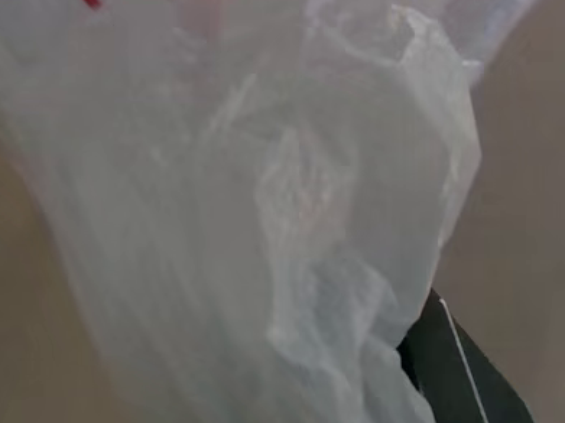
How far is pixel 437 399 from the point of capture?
6.5cm

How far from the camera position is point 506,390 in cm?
6.7

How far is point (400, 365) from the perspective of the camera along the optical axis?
67 mm

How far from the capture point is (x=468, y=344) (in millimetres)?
70

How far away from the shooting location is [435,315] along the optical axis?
0.071 meters
